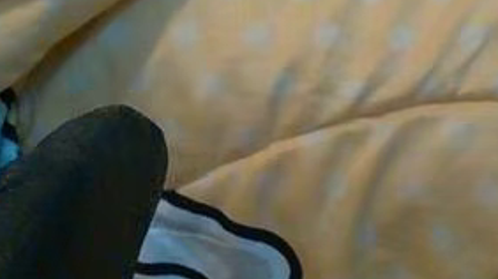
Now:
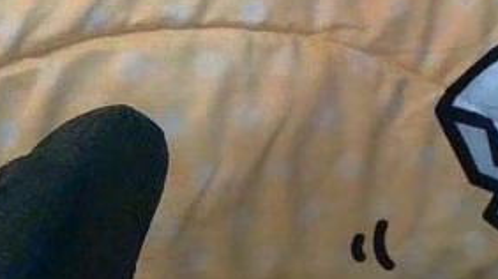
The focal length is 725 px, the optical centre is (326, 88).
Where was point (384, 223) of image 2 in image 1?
out of view
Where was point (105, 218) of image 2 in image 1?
on the gripper
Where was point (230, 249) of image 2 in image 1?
out of view
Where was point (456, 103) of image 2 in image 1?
out of view
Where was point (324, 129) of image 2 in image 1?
out of view
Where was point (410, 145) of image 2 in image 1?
out of view
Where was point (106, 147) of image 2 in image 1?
on the gripper
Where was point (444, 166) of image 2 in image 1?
out of view
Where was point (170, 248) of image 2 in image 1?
out of view
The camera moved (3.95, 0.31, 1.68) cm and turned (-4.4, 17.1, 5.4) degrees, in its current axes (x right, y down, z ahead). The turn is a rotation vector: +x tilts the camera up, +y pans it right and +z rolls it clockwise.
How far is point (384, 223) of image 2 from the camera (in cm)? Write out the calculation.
Same point in image 1: out of view, so can't triangulate
Depth by eye ≈ 31.2 cm
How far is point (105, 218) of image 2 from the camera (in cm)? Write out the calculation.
Same point in image 1: it moves with the camera, so can't triangulate
Depth by eye ≈ 8.2 cm
